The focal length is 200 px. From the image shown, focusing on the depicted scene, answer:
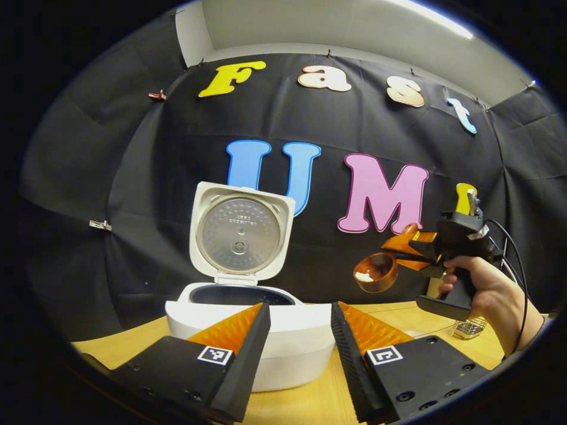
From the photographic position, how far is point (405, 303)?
61.2 centimetres

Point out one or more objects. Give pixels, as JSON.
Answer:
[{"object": "rice cooker", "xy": [291, 347]}, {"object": "wire basket", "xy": [469, 327]}, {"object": "wooden table", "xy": [312, 407]}, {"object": "wooden spoon", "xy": [376, 272]}]

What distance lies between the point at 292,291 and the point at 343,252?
24.4 cm

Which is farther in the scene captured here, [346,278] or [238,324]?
[346,278]

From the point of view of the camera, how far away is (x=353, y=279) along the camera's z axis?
63.2cm

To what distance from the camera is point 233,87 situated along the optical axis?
2.170 ft

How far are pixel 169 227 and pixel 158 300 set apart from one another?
1.183 feet

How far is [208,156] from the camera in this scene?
64.7 cm

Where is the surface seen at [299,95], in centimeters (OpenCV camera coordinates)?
(5.0, -53.6, 63.7)

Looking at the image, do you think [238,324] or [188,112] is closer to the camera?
[238,324]

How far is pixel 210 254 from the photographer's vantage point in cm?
41.0

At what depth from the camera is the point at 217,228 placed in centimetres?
41.5

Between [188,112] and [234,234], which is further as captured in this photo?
[188,112]

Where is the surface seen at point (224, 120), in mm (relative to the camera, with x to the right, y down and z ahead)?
(-238, -412, 651)

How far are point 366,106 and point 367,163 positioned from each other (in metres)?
0.299

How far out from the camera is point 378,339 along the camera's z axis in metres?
0.072

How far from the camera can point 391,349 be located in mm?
54

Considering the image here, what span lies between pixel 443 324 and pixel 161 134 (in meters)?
1.380
